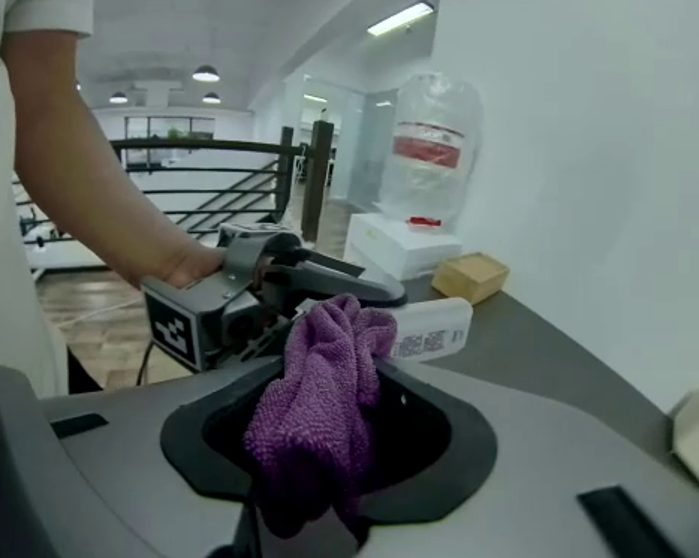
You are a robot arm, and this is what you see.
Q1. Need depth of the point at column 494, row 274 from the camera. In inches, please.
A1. 21.7 in

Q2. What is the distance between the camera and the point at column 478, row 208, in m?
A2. 0.676 m

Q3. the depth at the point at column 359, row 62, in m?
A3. 3.056 m

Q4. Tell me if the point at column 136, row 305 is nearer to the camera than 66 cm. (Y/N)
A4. N

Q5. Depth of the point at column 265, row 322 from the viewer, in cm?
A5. 18.0 cm

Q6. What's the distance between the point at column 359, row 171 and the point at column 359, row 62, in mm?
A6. 2155 mm

